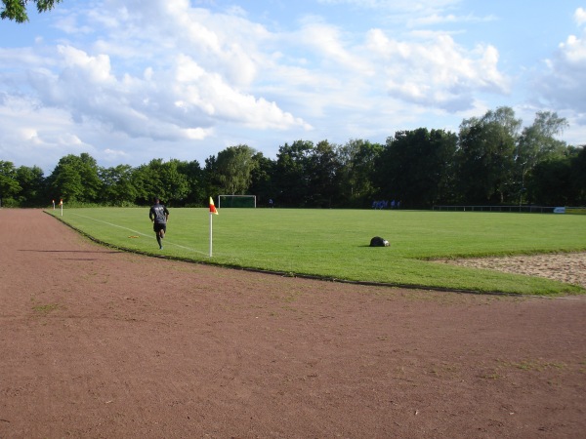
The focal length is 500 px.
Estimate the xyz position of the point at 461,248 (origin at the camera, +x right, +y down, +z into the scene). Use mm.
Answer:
(6361, 1088, 18797)

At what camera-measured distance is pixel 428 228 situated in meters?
30.2

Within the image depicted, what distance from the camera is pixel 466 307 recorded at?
9305mm

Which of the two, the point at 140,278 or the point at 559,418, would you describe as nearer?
the point at 559,418

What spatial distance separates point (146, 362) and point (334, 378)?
225 centimetres

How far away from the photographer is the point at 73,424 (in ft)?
14.1

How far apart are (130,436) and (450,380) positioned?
331 cm

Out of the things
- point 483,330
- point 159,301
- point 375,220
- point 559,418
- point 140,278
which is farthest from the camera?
point 375,220

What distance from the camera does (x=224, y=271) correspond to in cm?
1367

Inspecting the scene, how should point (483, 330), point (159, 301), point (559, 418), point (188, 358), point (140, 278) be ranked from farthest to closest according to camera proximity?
point (140, 278) → point (159, 301) → point (483, 330) → point (188, 358) → point (559, 418)

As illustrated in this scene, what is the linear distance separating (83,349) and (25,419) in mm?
2042

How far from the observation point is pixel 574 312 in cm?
895

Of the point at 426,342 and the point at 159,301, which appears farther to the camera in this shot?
the point at 159,301

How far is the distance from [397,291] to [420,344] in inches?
162

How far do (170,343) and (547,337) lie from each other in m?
5.38

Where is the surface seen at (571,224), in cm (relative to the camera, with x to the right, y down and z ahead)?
(2058, 40, 3675)

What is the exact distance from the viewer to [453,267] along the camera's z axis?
1402 cm

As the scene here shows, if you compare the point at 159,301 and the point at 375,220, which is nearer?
the point at 159,301

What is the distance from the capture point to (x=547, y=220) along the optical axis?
42875mm

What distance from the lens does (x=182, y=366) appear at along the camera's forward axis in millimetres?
5797

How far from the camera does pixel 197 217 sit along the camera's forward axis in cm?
4950

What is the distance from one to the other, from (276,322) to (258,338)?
959 mm

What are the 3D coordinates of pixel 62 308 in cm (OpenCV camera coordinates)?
(-407, 158, 880)
